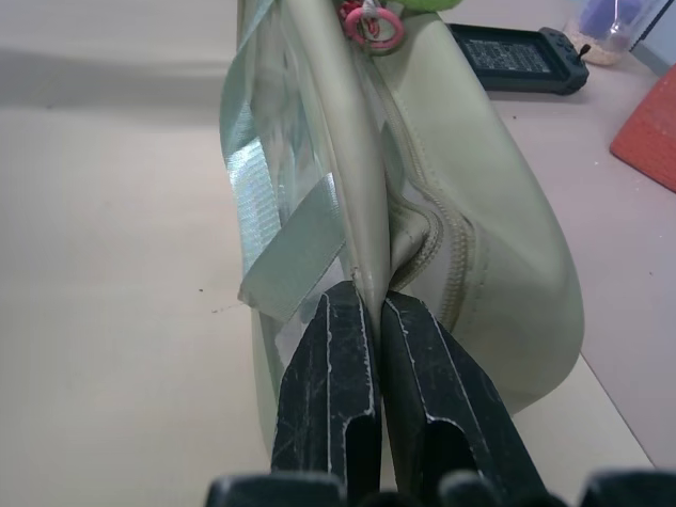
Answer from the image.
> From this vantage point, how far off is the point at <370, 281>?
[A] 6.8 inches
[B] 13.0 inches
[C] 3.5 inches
C
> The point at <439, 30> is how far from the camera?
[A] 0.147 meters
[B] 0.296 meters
A
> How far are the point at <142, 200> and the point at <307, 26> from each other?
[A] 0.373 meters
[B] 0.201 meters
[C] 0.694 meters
B
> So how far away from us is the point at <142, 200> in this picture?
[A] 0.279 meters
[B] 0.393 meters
A
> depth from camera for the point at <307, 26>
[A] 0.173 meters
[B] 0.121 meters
B
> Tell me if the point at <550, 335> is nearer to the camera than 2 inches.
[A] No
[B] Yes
A
